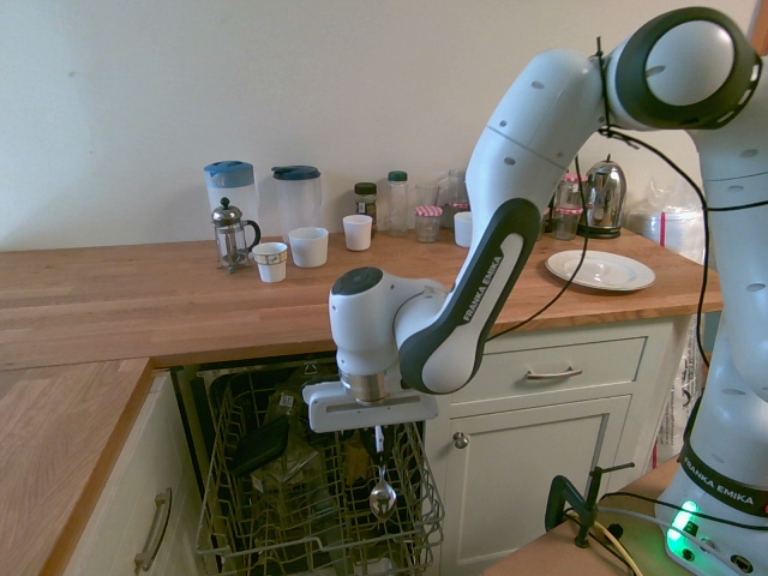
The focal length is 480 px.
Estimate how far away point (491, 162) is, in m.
0.548
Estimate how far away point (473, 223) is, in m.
0.557
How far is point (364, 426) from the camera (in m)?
0.748
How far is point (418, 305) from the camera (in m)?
0.623
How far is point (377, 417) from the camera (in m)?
0.731
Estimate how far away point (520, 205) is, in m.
0.528
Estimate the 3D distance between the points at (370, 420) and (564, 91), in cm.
51.3
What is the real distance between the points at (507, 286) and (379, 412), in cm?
29.9
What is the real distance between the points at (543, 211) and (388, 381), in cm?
30.4
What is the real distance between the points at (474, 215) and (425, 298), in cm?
13.4
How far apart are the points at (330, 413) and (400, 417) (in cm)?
10.6
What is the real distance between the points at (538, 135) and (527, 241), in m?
0.115
